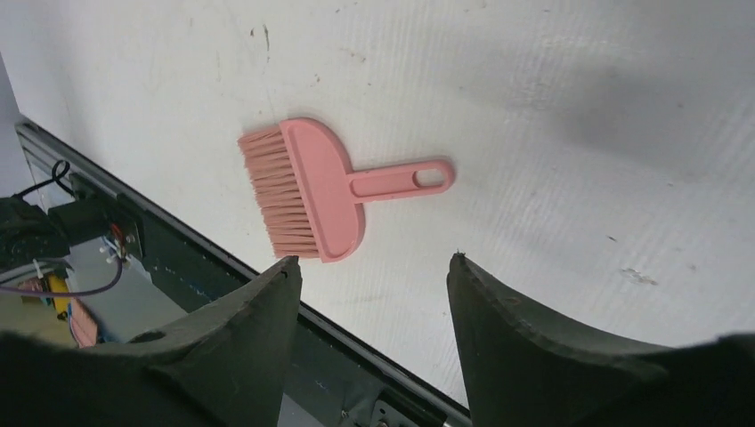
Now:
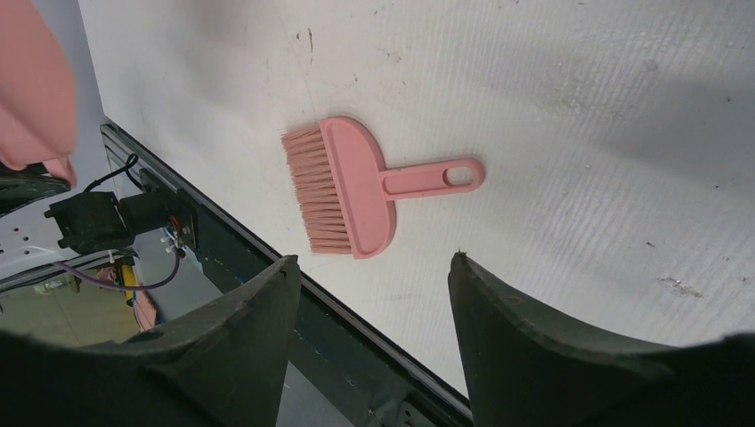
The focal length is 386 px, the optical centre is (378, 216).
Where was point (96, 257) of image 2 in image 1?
[21, 272]
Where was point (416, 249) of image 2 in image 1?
[386, 250]
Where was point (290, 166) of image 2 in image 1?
[249, 170]
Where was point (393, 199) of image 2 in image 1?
[361, 202]
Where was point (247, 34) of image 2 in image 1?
[193, 28]
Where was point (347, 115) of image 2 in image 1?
[310, 116]
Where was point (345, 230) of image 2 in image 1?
[311, 234]
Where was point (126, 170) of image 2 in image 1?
[57, 179]
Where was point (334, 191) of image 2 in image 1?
[298, 195]
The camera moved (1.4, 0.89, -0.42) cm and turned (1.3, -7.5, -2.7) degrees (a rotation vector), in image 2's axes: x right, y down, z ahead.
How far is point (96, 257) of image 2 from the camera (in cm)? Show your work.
Same point in image 1: (21, 272)
Lens distortion: small
Without the rotation = (21, 272) rotated by (-1.3, 7.5, 2.7) degrees = (102, 261)
Disparity in x = 102 - 96 = 6 px, too small to triangulate
Depth by eye ~ 84.2 cm
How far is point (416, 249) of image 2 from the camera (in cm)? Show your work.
Same point in image 1: (386, 250)
Lens distortion: small
Without the rotation = (386, 250) rotated by (-1.3, 7.5, 2.7) degrees = (435, 261)
Disparity in x = 435 - 416 = 19 px
Pixels from centre = 435 - 378 = 57 px
Depth = (focal length * move right - pixels from centre * move ahead) / disparity = (386 * 1.4 - 57 * (-0.42)) / 19 = (540.4 - (-23.94)) / 19 = 564.34 / 19 = 29.7 cm
